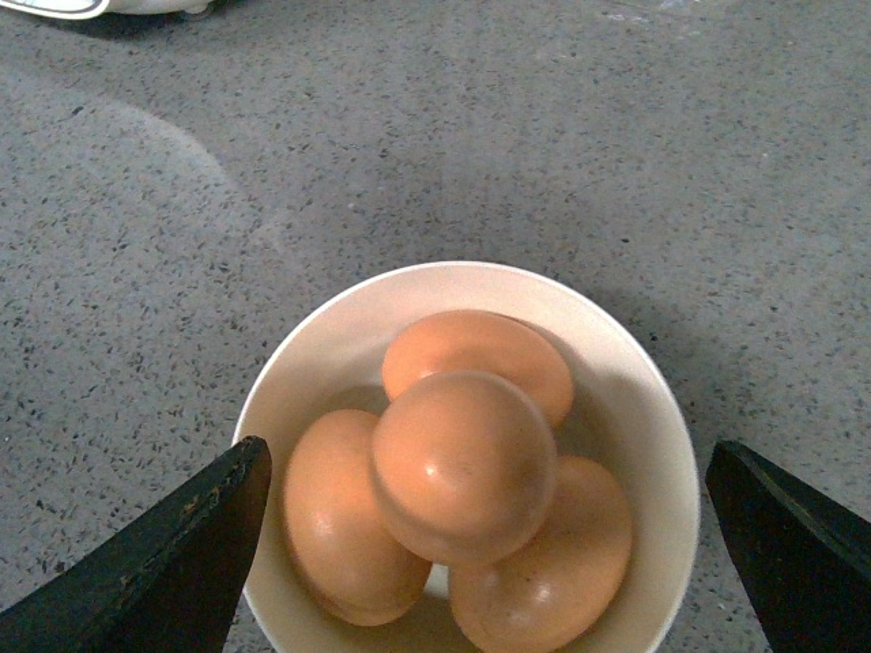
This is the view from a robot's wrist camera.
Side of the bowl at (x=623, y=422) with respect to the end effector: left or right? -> Right.
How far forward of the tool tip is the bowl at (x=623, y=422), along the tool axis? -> Looks like 1.7 in.
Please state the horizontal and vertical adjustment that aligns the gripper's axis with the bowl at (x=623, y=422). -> The gripper should go 1.8 in to the right and 1.1 in down.
